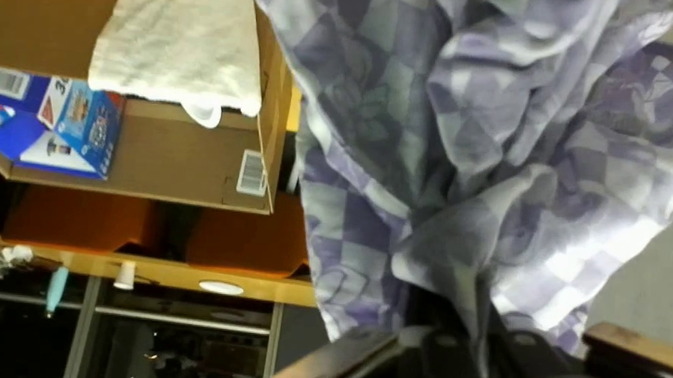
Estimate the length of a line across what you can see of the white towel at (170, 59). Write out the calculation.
Real span ~ 18.7 cm
Endpoints: (91, 59), (258, 59)
Span in the image = 258 - 91 = 167 px
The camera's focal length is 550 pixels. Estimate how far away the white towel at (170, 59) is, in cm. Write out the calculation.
Distance = focal length * real span / span in the image = 550 * 18.7 / 167 = 61.6 cm
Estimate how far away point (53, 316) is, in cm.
291.5
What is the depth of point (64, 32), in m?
0.64
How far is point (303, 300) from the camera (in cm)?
274.6
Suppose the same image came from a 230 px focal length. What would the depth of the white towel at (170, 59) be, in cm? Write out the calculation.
Distance = focal length * real span / span in the image = 230 * 18.7 / 167 = 25.8 cm
